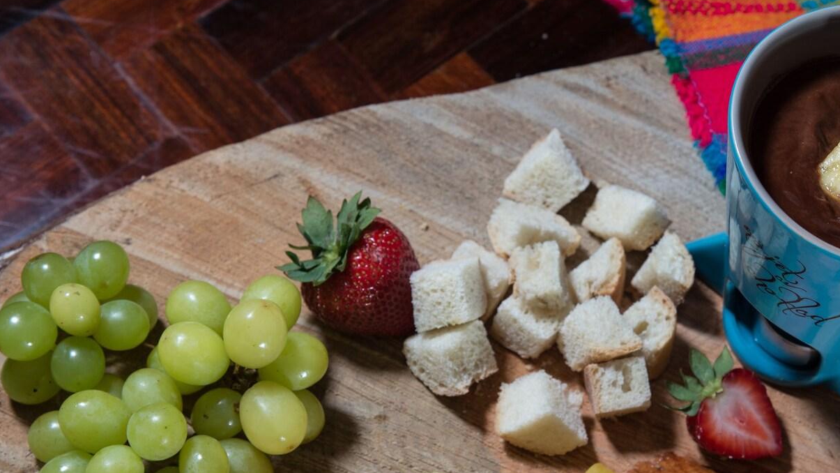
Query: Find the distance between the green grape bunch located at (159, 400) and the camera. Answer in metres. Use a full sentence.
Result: The range from the camera to the green grape bunch located at (159, 400) is 0.546 m.
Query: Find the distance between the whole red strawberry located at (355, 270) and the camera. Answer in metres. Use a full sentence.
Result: The range from the camera to the whole red strawberry located at (355, 270) is 0.564 m.
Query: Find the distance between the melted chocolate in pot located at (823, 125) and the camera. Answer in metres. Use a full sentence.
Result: The range from the camera to the melted chocolate in pot located at (823, 125) is 0.521 m.
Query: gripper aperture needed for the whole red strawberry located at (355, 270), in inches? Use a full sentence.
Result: The width across the whole red strawberry located at (355, 270) works out to 1.7 in.
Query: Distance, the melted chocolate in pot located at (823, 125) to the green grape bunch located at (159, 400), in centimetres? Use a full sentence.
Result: The estimated distance from the green grape bunch located at (159, 400) to the melted chocolate in pot located at (823, 125) is 24.7 cm.
